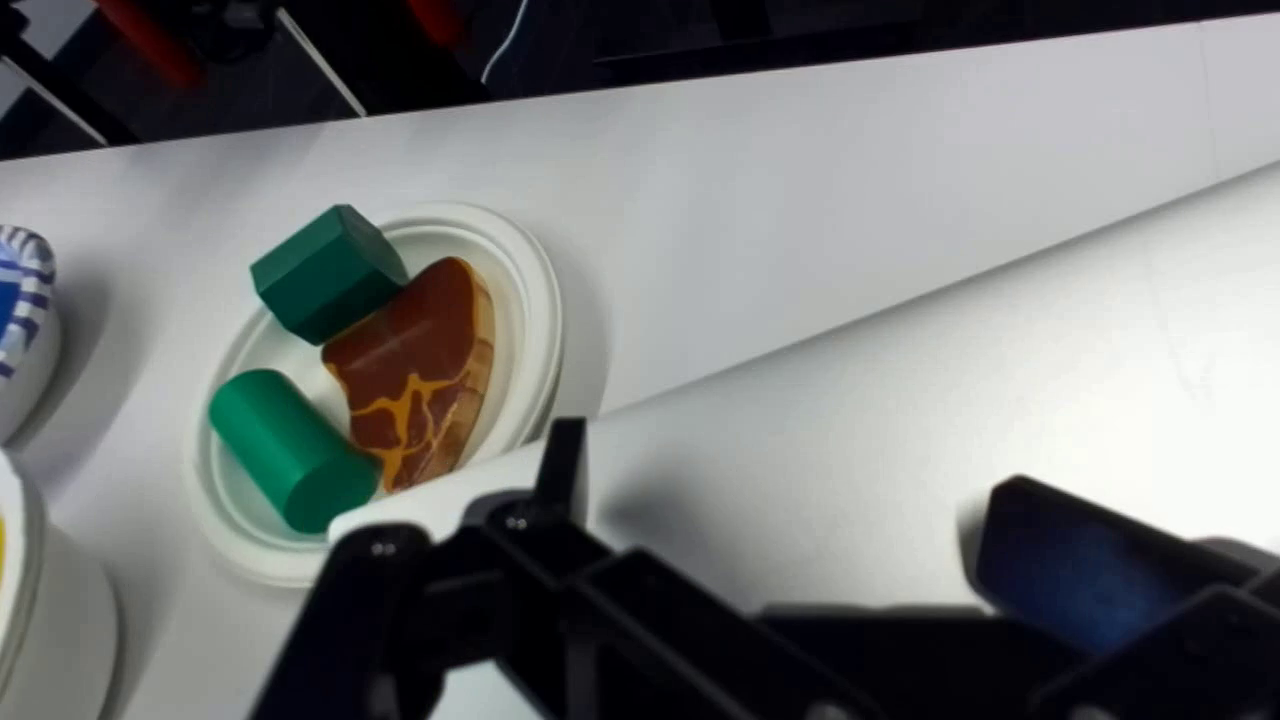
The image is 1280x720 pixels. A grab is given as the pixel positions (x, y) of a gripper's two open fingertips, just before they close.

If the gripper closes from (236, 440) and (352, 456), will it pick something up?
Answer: No

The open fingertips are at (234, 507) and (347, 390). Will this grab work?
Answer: Yes

